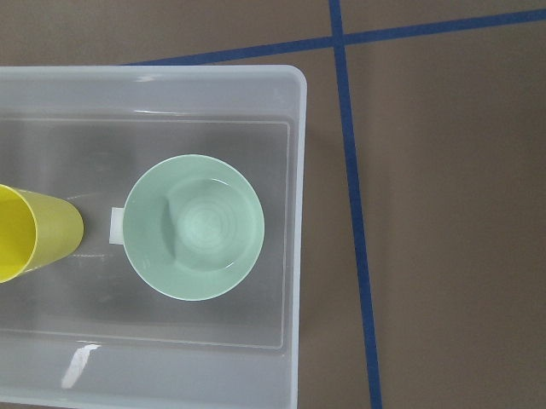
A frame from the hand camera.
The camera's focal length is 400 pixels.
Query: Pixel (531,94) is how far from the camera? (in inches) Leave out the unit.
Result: 13.6
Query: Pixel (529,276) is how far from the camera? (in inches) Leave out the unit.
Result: 13.5
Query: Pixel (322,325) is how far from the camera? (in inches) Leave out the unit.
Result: 14.1
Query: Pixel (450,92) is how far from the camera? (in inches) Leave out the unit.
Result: 13.8
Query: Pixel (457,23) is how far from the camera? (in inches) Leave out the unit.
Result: 13.9
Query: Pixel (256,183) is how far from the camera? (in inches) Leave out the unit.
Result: 14.5
